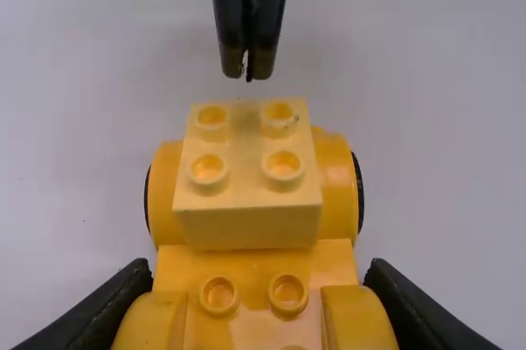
Which side of the image should the black-rimmed wheel move toward to become horizontally centred? -> left
Relative to the black-rimmed wheel near (356, 191), how far left/right, up/down and forward/back is the paler yellow four-stud block near (249, 229), using the camera's directions? In centimeters, please. Count right and down and forward as positive. -> (-2.8, 0.8, -1.0)
